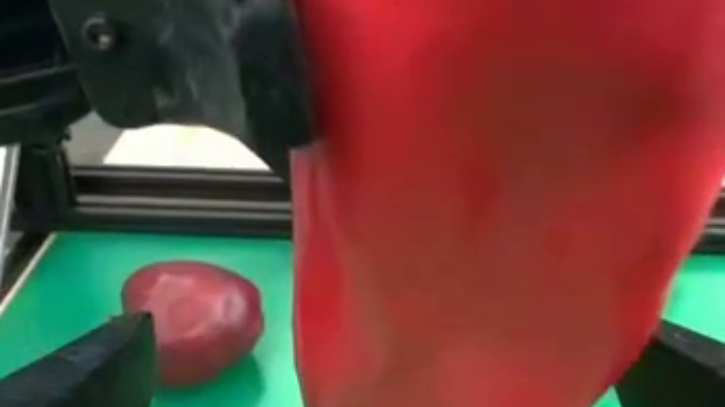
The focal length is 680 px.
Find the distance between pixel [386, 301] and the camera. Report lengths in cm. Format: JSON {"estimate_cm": 7.4}
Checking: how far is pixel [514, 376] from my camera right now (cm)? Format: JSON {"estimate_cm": 7.8}
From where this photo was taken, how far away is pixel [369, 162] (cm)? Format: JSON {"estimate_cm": 6.6}
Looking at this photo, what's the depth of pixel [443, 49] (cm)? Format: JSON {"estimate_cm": 5.9}
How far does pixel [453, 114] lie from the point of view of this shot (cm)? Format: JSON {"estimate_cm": 6.2}
